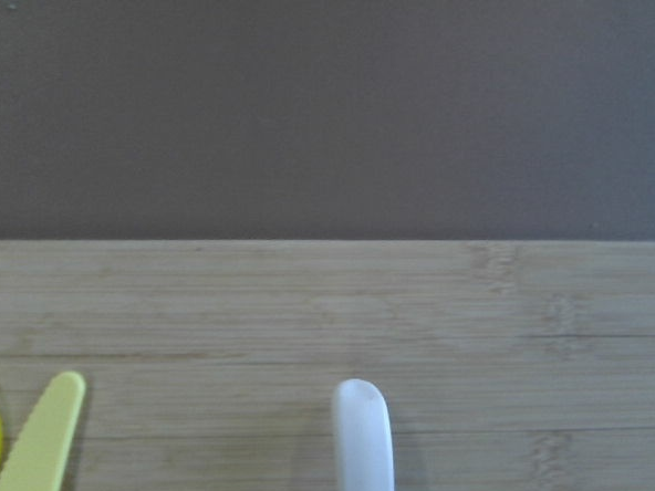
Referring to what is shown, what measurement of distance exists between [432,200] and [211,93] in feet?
0.31

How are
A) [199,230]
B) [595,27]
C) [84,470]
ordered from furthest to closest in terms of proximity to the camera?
[595,27] → [199,230] → [84,470]

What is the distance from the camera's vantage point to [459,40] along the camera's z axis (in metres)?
0.21

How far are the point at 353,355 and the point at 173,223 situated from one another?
0.08 meters

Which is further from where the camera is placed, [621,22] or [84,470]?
[621,22]

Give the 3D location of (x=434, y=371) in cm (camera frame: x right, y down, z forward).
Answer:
(3.5, 4.2, 17.0)

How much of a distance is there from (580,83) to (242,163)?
0.14 meters

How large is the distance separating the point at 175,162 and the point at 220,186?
20 mm

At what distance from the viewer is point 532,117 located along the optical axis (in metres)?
0.21

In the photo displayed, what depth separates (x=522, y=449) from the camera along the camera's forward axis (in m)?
0.17

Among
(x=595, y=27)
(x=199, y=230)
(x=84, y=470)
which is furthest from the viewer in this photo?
(x=595, y=27)

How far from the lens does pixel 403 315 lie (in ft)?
0.57

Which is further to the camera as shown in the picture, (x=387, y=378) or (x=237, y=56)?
(x=237, y=56)

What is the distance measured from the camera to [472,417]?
16.8 cm

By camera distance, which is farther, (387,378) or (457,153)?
(457,153)

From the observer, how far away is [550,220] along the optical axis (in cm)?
20.0

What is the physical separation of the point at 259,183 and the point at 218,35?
0.06 meters

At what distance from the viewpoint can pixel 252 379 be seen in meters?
0.17

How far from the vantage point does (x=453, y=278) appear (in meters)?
0.18

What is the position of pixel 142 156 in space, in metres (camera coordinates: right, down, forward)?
(-0.070, -0.034, 0.196)

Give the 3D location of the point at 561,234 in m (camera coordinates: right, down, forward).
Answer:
(0.090, -0.004, 0.199)

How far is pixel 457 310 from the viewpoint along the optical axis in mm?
175

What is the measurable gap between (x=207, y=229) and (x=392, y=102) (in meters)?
0.09
